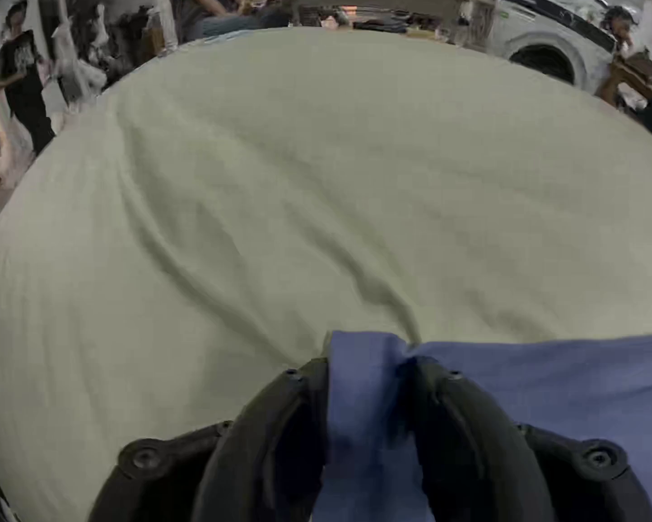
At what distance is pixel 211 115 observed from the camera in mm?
210

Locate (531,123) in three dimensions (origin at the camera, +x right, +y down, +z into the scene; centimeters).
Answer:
(23.5, -16.3, 20.5)

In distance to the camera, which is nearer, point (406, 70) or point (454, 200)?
point (454, 200)

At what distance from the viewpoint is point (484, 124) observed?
193 mm

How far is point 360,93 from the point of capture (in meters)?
0.222

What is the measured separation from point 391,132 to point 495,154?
0.292 ft

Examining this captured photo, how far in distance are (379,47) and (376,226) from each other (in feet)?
1.489

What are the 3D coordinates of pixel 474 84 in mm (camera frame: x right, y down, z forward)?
(198, -249, 261)

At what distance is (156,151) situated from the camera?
18.5 centimetres

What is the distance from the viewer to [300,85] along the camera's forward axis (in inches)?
9.40

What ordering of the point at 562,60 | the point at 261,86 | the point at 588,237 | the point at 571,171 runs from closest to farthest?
the point at 588,237
the point at 571,171
the point at 261,86
the point at 562,60

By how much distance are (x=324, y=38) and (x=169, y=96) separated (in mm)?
356

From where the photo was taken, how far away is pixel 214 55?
0.380 meters

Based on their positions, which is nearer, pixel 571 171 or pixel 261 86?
pixel 571 171

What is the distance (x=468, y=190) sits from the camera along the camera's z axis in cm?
14.2

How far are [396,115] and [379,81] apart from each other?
0.092m

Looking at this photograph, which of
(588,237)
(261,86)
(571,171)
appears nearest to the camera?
(588,237)

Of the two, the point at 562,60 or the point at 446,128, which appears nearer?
the point at 446,128

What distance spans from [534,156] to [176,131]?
0.334 metres

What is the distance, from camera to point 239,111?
209 mm

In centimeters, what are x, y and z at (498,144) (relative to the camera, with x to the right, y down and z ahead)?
(14.7, -10.2, 17.3)

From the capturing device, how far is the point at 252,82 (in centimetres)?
25.5

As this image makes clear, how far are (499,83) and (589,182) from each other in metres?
0.249
